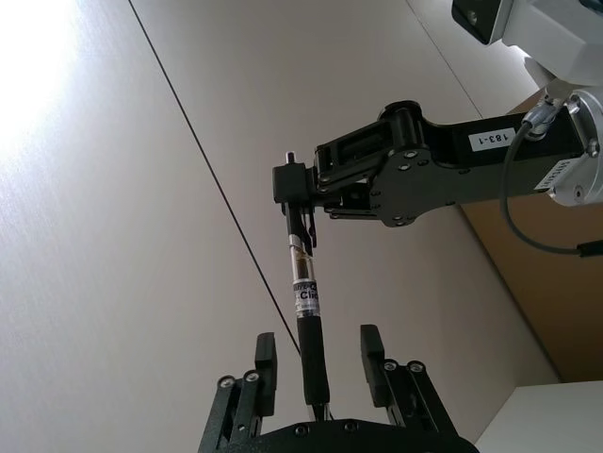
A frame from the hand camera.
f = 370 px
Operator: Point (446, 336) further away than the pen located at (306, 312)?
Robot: Yes.
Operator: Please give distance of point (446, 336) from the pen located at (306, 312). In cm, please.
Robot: 64.0
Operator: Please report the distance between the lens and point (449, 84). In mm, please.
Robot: 1086
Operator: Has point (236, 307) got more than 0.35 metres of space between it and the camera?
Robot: Yes.
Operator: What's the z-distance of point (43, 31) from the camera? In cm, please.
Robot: 56.4
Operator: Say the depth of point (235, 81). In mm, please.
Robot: 705
